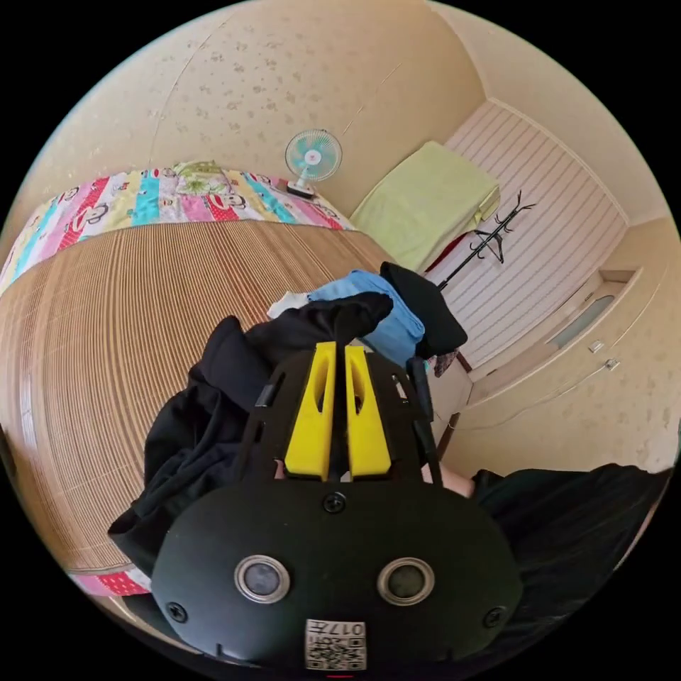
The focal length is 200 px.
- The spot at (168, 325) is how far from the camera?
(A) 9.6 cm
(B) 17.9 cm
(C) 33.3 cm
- C
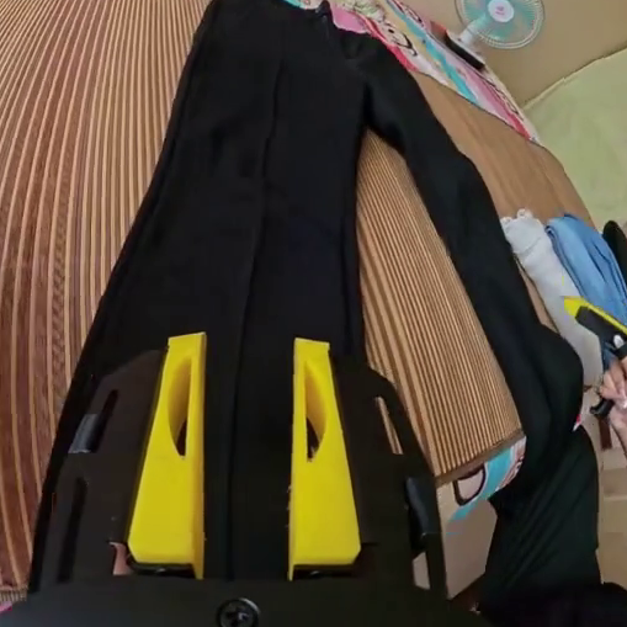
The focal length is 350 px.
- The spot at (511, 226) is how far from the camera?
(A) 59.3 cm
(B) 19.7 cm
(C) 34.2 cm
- A
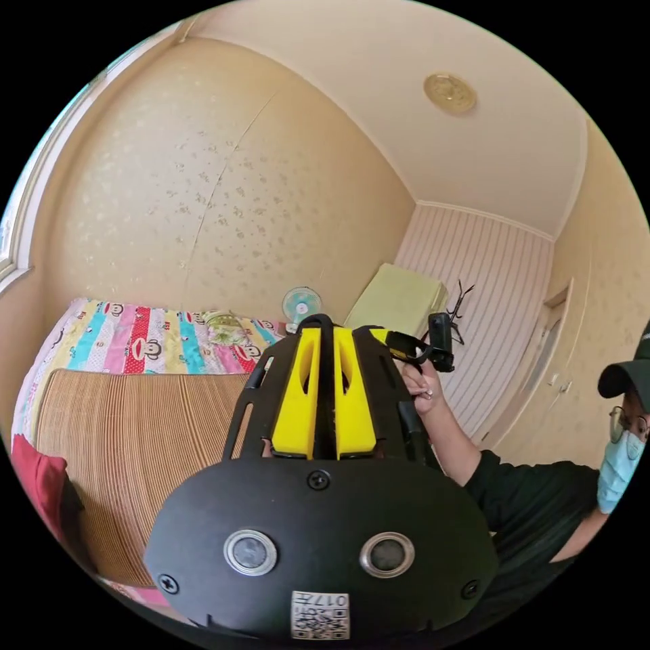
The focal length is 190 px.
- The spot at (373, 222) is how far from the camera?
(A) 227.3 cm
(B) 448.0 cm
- A
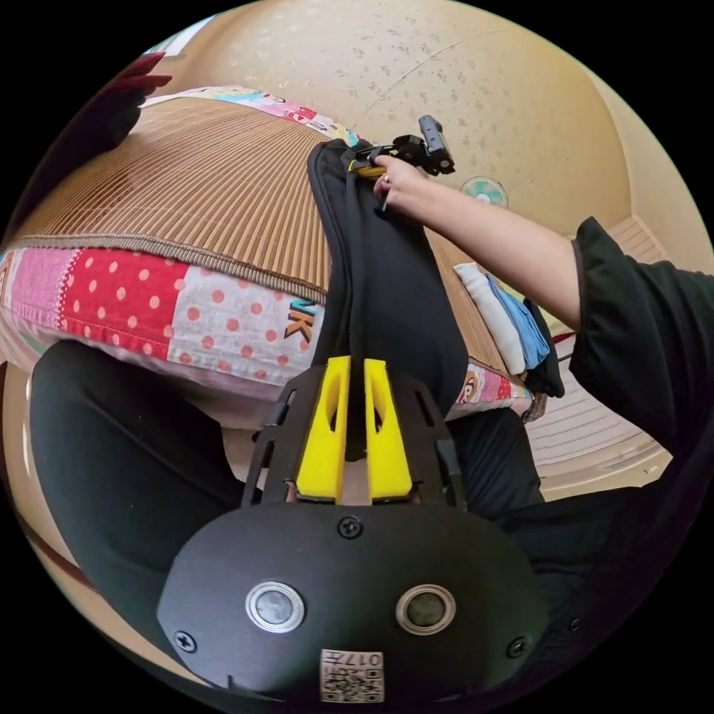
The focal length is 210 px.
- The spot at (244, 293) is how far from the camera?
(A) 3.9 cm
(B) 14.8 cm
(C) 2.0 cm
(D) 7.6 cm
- B
